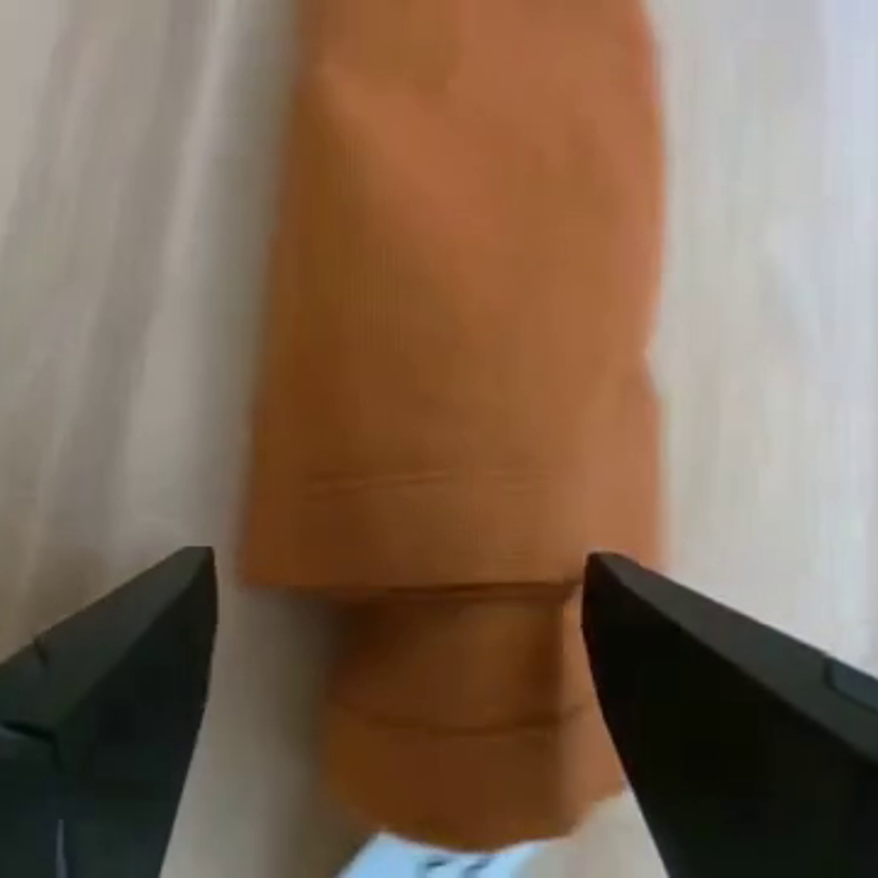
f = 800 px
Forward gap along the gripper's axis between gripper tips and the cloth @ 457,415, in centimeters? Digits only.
0.6

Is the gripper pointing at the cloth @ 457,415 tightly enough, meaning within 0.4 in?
no

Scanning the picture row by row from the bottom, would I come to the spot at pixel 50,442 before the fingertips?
no

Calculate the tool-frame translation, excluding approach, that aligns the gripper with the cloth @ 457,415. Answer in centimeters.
0.6 to the right, 2.1 up

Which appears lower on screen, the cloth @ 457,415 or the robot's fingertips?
the robot's fingertips

